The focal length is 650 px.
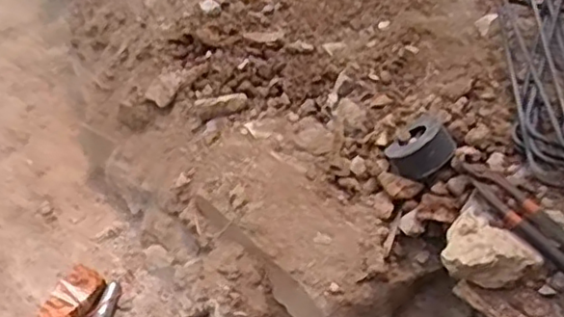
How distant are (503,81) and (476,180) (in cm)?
19.8

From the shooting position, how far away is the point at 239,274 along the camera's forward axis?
913mm

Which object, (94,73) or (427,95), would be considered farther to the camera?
(94,73)

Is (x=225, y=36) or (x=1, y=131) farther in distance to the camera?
(x=1, y=131)

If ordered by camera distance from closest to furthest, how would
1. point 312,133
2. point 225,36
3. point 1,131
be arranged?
point 312,133
point 225,36
point 1,131

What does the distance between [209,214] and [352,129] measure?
243 mm

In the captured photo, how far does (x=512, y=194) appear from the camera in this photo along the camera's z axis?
810 mm

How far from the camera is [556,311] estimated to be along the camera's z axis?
778mm

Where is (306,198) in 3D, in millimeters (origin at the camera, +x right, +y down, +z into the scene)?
(34, 56, 904)

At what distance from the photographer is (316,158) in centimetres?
94.1

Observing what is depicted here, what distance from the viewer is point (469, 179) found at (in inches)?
32.85

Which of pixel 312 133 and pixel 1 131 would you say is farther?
pixel 1 131

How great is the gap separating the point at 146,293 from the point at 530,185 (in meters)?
0.59

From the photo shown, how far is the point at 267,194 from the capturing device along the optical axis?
2.994ft

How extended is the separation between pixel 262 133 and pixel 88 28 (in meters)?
0.48

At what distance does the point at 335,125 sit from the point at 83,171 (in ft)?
1.74

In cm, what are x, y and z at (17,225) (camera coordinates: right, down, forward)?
(-46.1, 11.8, 111.8)

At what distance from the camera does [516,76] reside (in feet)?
3.07

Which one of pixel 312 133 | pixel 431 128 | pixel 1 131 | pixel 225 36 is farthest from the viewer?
pixel 1 131

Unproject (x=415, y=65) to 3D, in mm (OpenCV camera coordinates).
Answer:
(206, -143, 1022)

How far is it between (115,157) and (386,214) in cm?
49.7

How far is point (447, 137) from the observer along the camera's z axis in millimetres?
892

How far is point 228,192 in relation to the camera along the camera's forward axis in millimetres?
935
